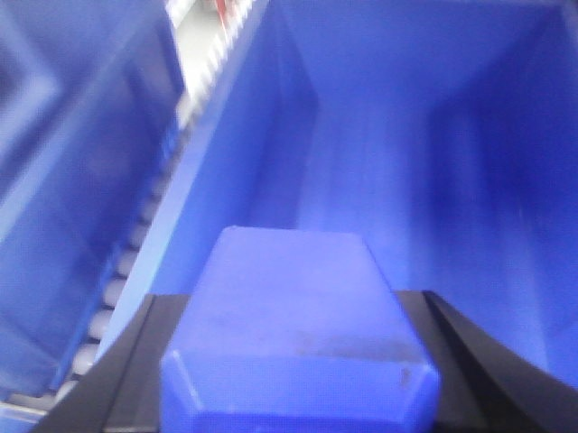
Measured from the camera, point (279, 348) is 6.7 centimetres away.
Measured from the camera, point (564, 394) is 6.9 centimetres away.
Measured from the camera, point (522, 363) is 7.8 centimetres away.
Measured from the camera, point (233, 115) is 42.3 centimetres away.
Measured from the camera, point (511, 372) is 7.5 centimetres away.
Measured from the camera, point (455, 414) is 7.0 centimetres away.
